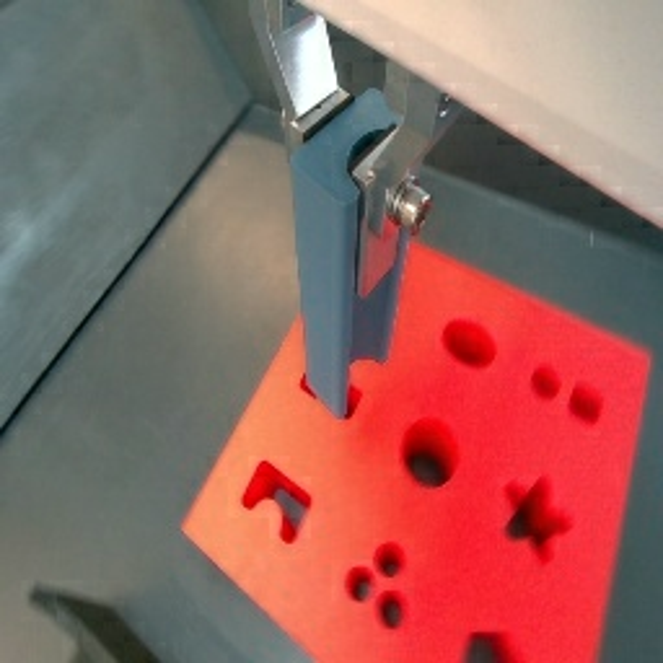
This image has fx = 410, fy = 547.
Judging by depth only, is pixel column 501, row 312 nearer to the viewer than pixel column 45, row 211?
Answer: yes
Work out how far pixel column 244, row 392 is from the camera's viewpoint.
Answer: It's 352 mm away.
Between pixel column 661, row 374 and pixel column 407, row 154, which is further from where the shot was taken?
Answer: It's pixel column 661, row 374.
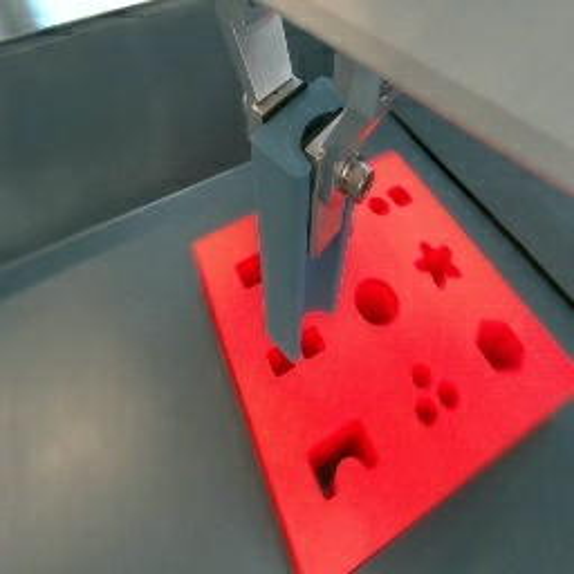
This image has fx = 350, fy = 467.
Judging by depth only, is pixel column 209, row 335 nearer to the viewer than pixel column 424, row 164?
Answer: yes
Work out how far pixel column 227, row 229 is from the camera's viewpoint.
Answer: It's 326 mm away.
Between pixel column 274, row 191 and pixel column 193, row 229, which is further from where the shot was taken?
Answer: It's pixel column 193, row 229.
